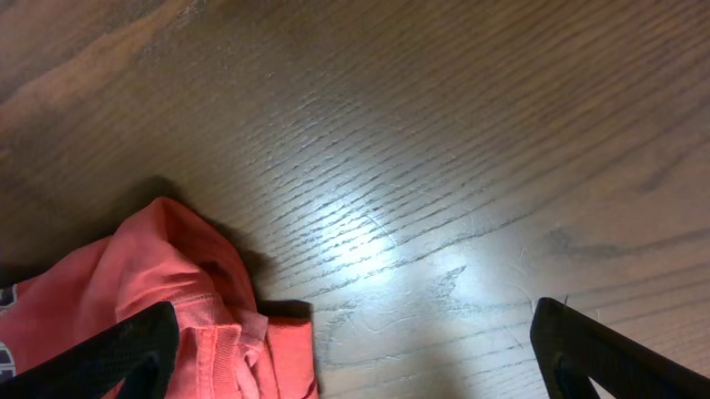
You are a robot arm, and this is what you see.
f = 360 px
### Work out how far left or right the fabric at 166,259 is from the claw. [m]
Left 0.092 meters

